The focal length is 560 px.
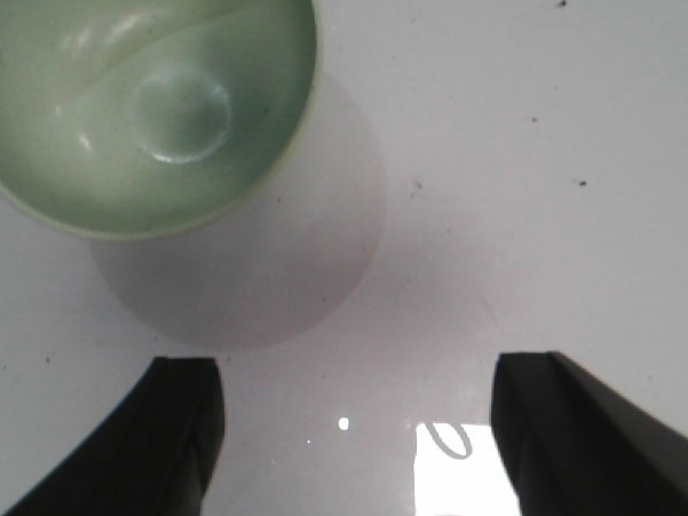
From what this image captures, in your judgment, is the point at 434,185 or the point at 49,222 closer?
the point at 49,222

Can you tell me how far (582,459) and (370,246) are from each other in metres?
0.172

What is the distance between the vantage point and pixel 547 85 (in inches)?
9.92

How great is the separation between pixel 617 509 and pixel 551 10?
23.9 cm

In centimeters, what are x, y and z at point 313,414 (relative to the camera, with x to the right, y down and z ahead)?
(-1.3, 6.7, 24.2)

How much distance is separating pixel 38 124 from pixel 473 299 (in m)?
0.201

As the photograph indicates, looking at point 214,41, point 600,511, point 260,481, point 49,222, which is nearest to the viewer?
point 600,511

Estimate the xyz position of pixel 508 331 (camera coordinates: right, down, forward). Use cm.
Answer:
(7.0, 3.1, 24.2)

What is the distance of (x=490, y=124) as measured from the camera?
0.824ft

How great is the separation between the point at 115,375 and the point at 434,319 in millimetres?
141

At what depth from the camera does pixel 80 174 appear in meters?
0.247

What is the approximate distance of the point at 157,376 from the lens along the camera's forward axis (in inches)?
3.99

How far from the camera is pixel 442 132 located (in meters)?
0.252

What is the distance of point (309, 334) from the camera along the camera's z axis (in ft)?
0.807

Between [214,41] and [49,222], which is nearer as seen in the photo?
[49,222]

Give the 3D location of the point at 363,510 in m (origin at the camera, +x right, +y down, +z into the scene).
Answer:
(0.008, 0.105, 0.238)

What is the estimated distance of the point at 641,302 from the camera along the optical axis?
241mm

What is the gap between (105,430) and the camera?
0.088 metres

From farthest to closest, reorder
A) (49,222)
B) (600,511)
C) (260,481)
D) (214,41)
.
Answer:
1. (214,41)
2. (260,481)
3. (49,222)
4. (600,511)

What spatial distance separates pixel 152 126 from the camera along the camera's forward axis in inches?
10.15

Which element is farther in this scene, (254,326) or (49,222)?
(254,326)

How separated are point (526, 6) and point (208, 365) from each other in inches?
9.01

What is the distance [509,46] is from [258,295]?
0.523ft
